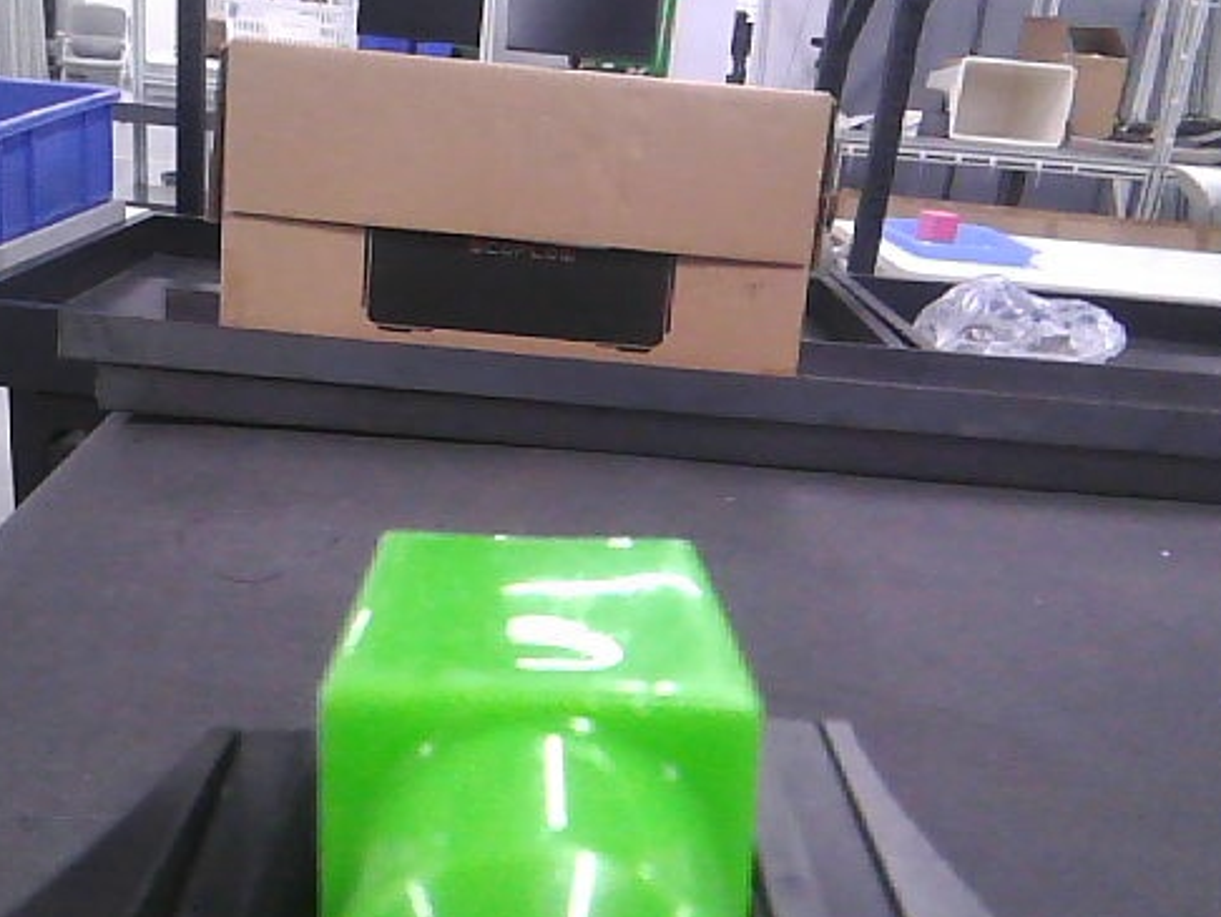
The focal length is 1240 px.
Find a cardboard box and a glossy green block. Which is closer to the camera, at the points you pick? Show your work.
Cardboard box: at (443, 202), depth ≈ 93.8 cm
Glossy green block: at (543, 712), depth ≈ 8.7 cm
Compare the depths: 8.7 < 93.8
Closer: glossy green block
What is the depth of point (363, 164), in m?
0.930
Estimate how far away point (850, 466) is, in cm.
98.9
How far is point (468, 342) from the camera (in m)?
0.968
